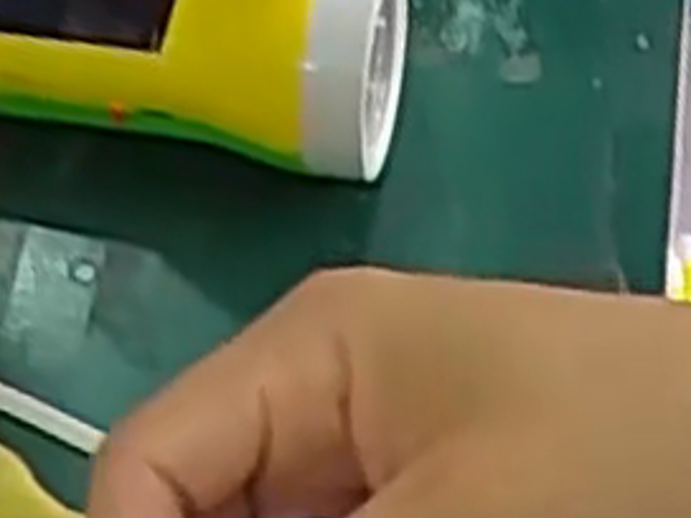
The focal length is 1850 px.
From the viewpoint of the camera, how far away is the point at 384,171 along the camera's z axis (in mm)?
443

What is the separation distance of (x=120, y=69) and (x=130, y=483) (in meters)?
0.173

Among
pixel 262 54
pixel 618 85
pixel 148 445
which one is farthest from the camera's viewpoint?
pixel 618 85

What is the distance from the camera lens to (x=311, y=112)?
1.404 ft

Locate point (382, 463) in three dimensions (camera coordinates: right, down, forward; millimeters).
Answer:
(6, 31, 283)

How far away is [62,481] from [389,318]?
136mm

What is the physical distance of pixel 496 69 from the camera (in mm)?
480

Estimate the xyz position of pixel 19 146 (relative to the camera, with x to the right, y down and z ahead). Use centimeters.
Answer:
(-8.0, -2.8, 44.8)

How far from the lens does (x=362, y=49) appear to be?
432mm

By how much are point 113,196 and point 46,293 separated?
0.097 feet

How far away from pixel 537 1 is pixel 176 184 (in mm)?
114

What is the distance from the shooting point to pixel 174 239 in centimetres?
44.7

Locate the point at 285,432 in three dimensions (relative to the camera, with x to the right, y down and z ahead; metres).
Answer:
(-0.009, 0.027, 0.283)

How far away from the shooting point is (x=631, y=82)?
0.475 m

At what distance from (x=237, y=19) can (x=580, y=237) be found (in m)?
0.102

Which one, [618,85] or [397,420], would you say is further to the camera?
[618,85]

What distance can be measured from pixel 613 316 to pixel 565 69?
20.0cm

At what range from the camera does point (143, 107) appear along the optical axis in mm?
437

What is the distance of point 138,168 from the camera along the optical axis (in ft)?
1.471

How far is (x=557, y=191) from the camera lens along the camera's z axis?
463 millimetres

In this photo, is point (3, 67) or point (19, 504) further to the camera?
point (3, 67)

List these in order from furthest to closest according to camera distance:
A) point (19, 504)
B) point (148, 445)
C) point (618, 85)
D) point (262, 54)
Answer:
point (618, 85) → point (262, 54) → point (19, 504) → point (148, 445)
